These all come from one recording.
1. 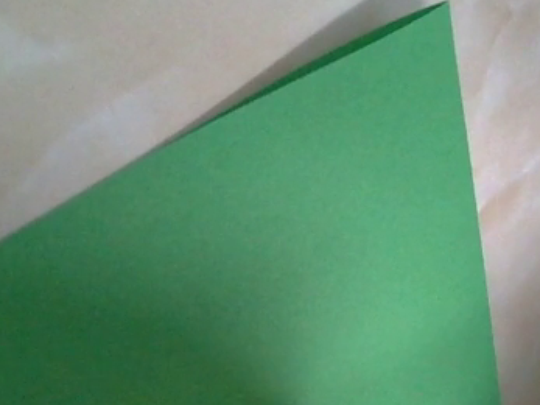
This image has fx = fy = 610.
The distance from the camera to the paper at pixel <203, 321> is 7.2 centimeters.
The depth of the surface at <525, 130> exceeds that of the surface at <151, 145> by 4.3 centimeters.
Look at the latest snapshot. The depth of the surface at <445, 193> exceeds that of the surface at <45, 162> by 3.4 centimeters.
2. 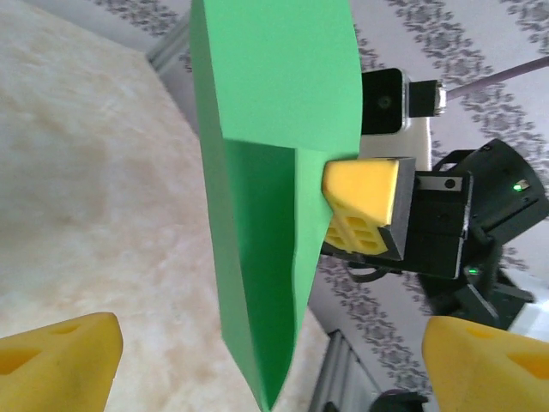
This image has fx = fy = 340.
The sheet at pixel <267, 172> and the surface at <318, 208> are 4.0 centimeters apart.
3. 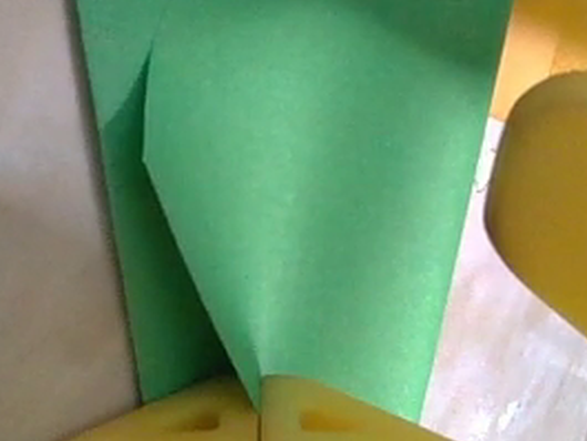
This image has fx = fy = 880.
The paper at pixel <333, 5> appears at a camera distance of 8.1 centimeters.
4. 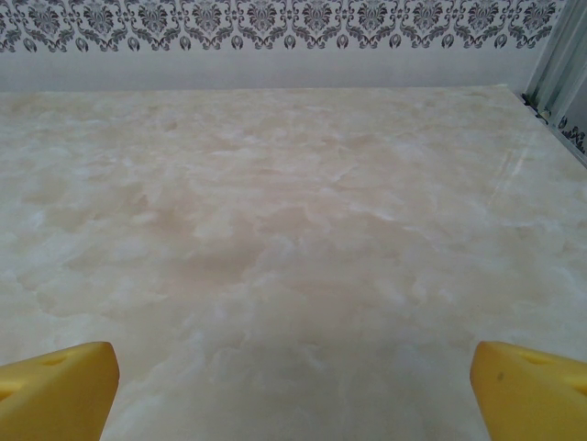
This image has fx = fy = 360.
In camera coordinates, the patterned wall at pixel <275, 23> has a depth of 39.7 centimeters.
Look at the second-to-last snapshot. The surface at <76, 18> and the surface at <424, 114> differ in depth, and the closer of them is the surface at <76, 18>.
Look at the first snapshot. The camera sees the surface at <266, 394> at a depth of 8.1 centimeters.
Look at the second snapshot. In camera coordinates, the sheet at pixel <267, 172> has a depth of 12.3 centimeters.
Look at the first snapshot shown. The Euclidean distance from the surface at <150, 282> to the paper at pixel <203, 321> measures 0.9 centimeters.
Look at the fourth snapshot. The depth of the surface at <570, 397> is 6.4 centimeters.
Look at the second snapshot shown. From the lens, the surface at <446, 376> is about 8.3 centimeters away.
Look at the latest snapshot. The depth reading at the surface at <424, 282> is 22.3 centimeters.
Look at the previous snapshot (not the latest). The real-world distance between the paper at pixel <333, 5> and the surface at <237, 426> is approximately 3.9 centimeters.
